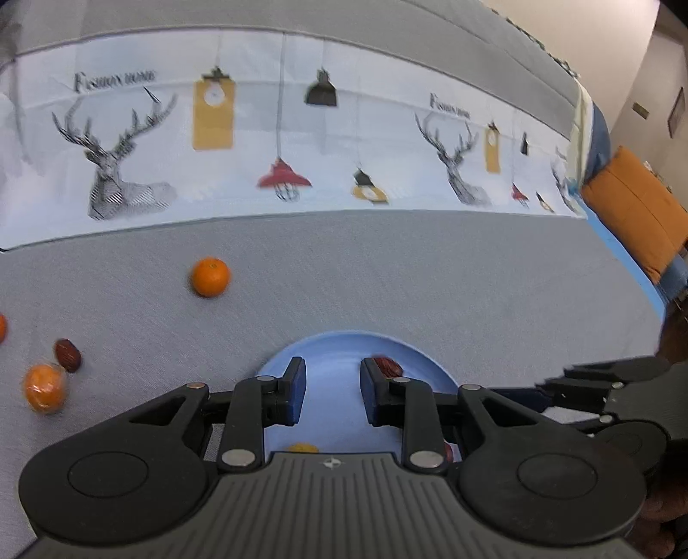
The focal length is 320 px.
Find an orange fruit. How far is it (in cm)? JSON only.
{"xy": [211, 276], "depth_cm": 28.5}
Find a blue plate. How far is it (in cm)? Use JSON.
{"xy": [333, 422], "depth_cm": 24.1}
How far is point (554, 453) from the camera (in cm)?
5.3
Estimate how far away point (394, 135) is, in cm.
52.6
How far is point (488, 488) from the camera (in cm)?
4.7
